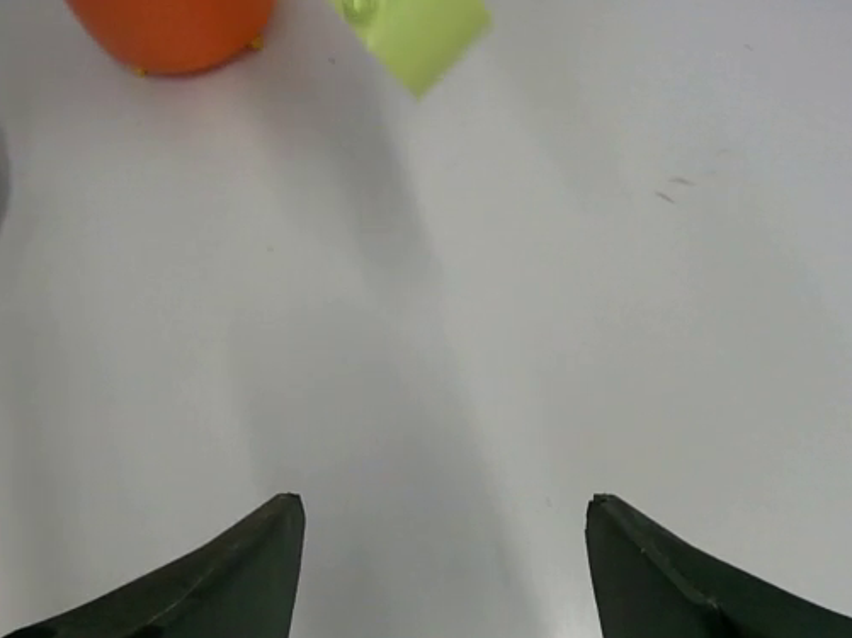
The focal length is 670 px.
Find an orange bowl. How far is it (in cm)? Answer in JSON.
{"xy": [159, 34], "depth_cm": 43.9}
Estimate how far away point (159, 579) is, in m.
0.097
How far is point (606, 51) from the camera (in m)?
0.479
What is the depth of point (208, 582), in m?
0.095
